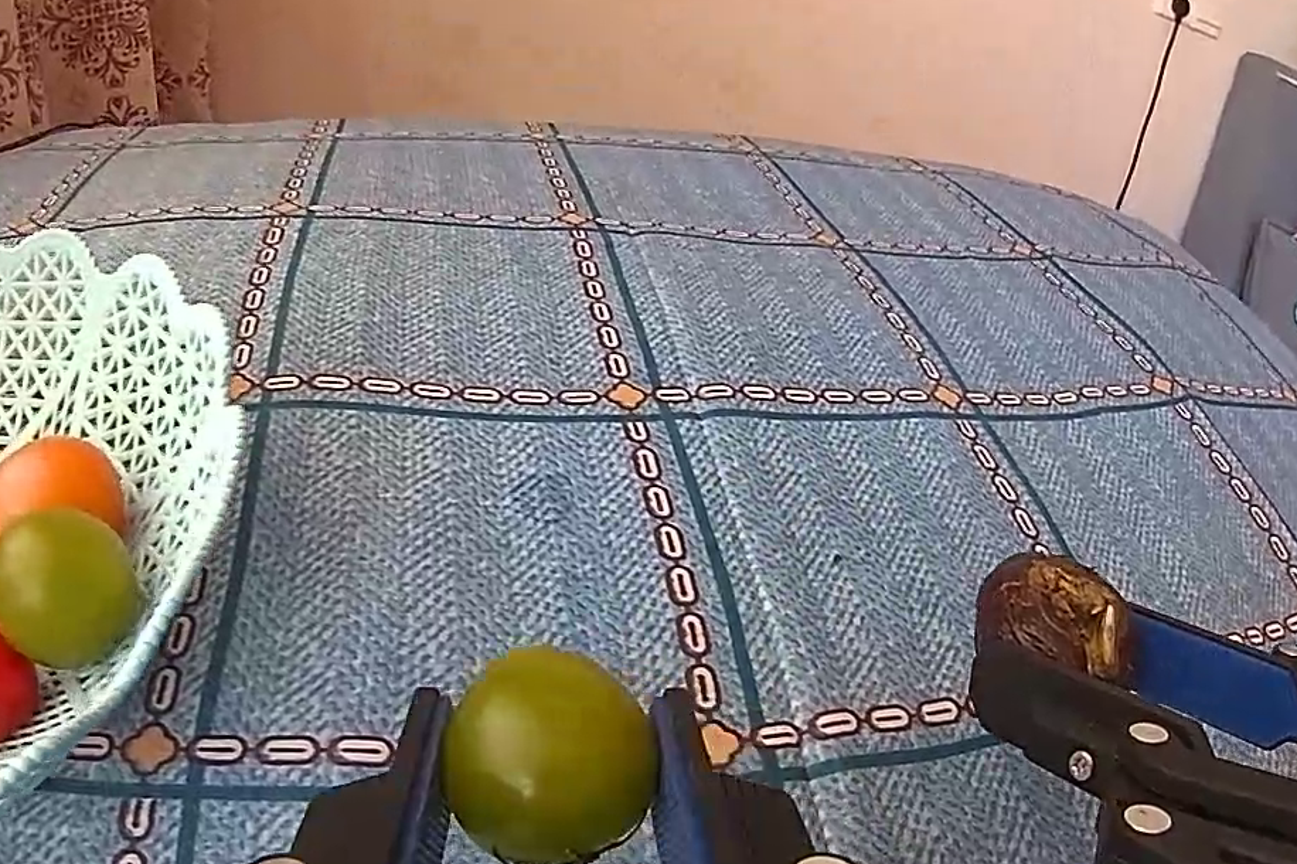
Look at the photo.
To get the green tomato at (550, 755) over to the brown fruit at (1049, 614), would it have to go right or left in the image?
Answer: right
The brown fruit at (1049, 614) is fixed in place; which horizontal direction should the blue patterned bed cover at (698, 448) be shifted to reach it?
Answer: right
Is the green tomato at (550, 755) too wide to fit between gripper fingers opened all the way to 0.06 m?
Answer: nope
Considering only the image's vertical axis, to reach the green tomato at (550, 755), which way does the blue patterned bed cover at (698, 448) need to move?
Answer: down
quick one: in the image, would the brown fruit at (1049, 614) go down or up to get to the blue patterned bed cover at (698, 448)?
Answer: up
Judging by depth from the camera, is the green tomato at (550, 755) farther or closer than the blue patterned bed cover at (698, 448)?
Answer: closer
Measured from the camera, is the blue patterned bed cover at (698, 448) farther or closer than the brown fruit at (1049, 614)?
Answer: farther
